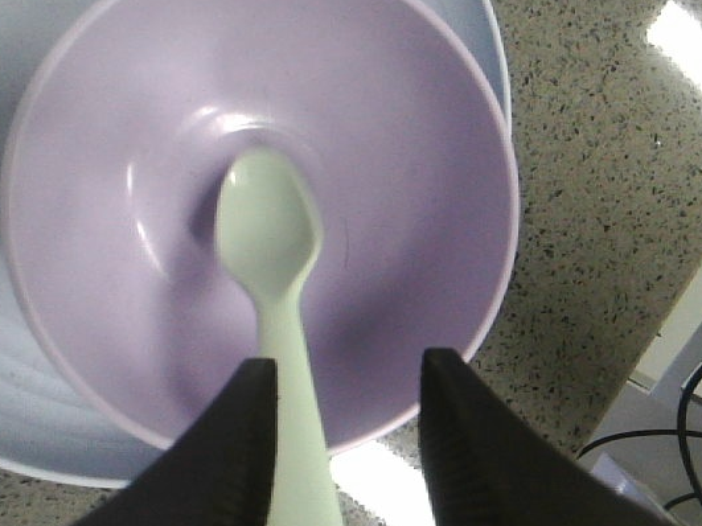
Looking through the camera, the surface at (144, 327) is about 19 cm away.
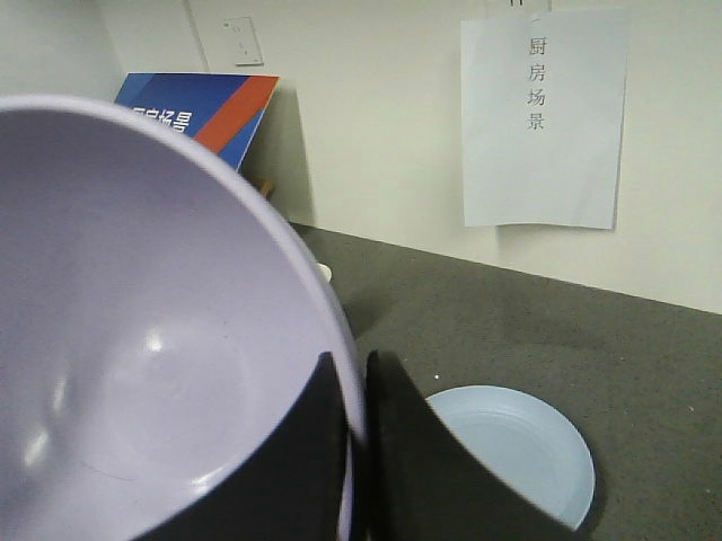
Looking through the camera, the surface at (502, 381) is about 72 cm away.
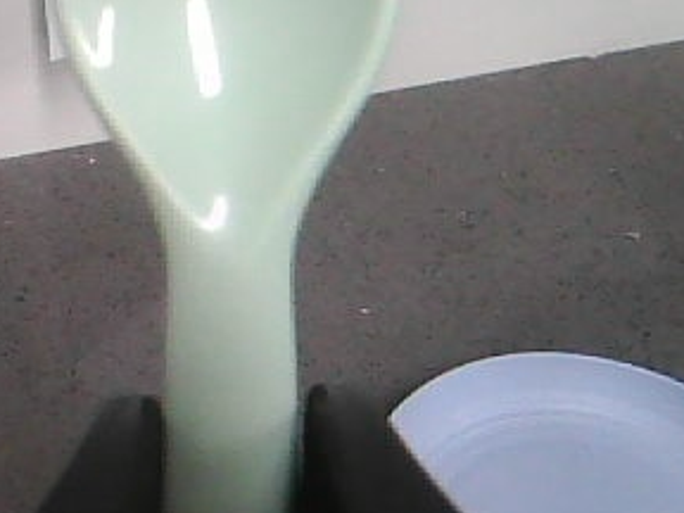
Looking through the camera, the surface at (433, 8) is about 82 cm away.
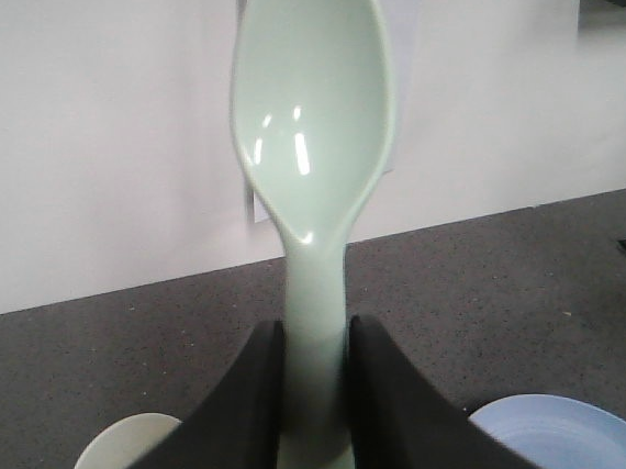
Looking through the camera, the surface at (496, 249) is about 72 cm away.
